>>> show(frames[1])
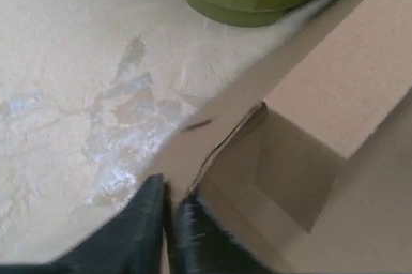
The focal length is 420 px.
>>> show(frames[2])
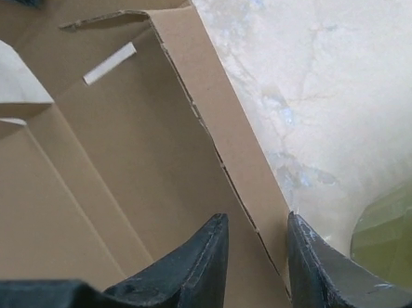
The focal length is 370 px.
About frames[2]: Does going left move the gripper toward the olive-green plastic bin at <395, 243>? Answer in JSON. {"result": false}
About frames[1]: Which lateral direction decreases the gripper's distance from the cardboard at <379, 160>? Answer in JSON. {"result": "right"}
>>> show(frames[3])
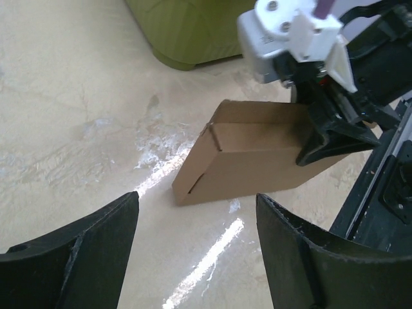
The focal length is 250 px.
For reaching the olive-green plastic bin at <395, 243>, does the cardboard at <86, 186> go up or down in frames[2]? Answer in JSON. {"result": "down"}
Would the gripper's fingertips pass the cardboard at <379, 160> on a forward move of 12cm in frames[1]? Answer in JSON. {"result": true}
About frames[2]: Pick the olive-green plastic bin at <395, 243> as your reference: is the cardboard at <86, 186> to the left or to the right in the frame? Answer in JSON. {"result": "left"}
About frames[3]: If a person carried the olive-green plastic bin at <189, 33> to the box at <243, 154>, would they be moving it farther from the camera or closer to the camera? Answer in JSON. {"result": "closer"}
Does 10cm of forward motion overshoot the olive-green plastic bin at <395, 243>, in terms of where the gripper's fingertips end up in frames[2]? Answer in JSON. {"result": true}
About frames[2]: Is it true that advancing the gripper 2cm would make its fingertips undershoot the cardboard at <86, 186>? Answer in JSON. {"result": true}
